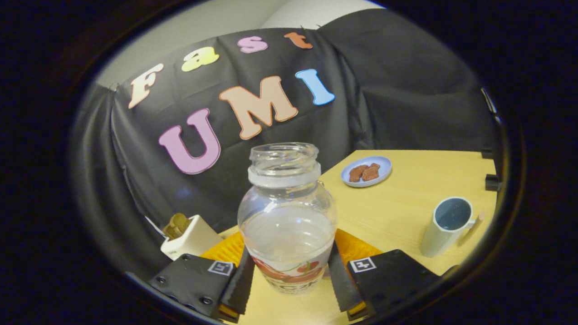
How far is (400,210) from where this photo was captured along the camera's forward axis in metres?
0.276

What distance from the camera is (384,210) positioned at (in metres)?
0.310

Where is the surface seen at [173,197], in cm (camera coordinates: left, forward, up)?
(57.3, 54.8, -18.7)

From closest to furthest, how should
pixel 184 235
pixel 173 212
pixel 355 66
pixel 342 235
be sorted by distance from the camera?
pixel 342 235
pixel 184 235
pixel 173 212
pixel 355 66

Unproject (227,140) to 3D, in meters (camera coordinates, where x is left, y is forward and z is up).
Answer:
(0.279, 0.634, 0.119)

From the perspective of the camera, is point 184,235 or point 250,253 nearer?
point 250,253

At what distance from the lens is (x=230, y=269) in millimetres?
59

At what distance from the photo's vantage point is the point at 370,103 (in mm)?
943

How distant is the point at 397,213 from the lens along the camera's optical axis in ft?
0.901

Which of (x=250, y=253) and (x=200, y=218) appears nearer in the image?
(x=250, y=253)

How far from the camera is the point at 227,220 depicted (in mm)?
658

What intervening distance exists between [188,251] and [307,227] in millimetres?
359

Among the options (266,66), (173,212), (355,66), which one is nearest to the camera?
(173,212)

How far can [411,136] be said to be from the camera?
2.602ft

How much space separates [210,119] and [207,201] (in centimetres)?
44.2

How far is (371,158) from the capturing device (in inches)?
22.85

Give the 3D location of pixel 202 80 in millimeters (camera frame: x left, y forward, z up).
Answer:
(456, 564, 498)

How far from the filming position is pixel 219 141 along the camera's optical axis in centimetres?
61.9

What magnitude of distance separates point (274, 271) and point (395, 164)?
61.4cm

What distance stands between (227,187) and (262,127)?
0.363m

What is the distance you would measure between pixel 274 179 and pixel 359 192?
450mm

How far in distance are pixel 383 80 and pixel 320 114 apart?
24.82 inches

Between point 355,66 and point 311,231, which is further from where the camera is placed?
point 355,66
